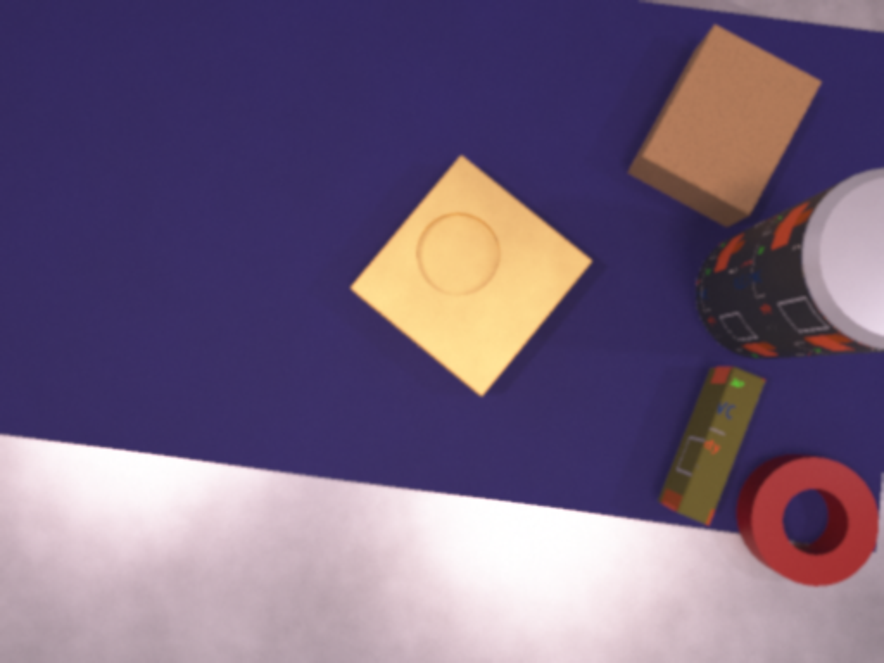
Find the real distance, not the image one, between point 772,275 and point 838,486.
13.4 cm
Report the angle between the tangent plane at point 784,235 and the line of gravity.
0 deg
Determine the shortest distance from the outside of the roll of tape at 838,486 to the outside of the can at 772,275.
4.9 cm
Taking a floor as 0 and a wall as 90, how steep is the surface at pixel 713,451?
2 deg
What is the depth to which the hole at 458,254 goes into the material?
0.6 cm
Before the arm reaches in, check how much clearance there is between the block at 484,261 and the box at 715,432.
8.3 cm
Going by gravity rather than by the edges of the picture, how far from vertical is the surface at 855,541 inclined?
89 deg
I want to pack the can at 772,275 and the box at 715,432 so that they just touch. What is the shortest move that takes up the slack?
1.1 cm
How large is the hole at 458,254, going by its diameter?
4.1 cm
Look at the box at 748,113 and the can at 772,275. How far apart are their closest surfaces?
0.6 cm
